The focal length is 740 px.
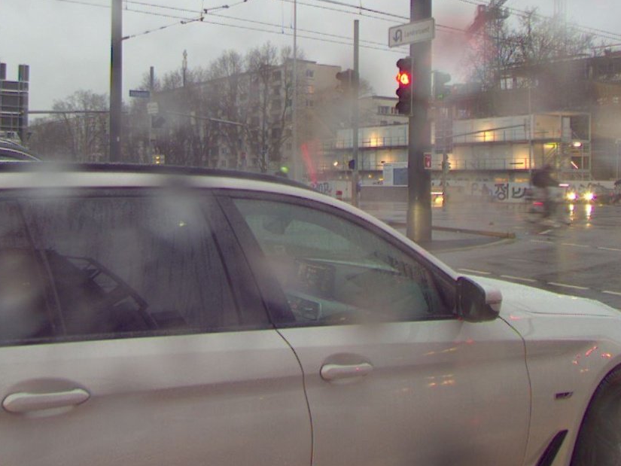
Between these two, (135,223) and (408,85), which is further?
(408,85)

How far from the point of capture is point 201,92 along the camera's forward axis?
75.4ft

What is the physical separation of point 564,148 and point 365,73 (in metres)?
68.7

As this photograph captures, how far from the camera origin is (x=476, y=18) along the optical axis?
14.7m

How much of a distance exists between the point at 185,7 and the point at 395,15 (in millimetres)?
9413

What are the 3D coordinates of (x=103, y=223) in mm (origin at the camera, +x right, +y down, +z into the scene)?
(-631, -25, 2207)

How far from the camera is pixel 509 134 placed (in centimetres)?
8017

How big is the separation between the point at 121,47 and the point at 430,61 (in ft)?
36.7

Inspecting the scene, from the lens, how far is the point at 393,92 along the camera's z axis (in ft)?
50.4

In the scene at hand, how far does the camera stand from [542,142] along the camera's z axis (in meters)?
79.9

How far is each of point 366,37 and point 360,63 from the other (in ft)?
2.16

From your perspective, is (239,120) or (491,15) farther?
(239,120)

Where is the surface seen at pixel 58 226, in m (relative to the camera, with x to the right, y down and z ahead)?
(-0.74, -0.01, 2.11)

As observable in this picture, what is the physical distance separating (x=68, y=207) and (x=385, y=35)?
45.4 feet

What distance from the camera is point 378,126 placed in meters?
15.4

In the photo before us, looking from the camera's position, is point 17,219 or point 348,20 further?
point 348,20

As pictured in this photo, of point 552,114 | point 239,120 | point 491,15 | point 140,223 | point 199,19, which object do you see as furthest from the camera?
point 552,114

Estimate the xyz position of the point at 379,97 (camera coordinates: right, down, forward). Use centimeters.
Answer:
(138, -265, 1530)

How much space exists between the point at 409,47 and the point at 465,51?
1.05 m

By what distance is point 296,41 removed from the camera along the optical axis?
15.1 m

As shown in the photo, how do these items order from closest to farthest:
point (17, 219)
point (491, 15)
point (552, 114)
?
point (17, 219) → point (491, 15) → point (552, 114)

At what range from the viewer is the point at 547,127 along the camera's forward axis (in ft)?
260

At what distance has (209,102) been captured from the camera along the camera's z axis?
2329 centimetres
